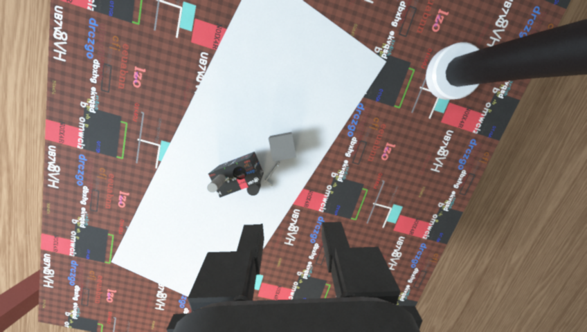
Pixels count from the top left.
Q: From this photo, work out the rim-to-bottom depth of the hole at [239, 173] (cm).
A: 0.9
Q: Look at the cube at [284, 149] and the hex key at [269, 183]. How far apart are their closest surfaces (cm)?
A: 0.9
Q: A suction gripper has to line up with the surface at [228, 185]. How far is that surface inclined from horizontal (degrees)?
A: 1
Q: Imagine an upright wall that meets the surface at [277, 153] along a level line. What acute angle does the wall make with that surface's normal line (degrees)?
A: 0
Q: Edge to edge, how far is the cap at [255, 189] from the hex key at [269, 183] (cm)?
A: 0.8
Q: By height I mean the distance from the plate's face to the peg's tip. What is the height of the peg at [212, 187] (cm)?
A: 4.7
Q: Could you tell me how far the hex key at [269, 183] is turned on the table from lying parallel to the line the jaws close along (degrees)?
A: 53
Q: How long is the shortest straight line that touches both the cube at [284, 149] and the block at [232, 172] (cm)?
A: 3.0
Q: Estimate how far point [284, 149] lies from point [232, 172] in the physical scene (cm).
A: 9.4
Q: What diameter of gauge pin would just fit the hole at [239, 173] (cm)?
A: 2.3
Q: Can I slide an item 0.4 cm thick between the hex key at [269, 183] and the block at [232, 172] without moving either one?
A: Yep.
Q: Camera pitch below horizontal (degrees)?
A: 76
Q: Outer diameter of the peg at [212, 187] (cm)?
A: 1.5
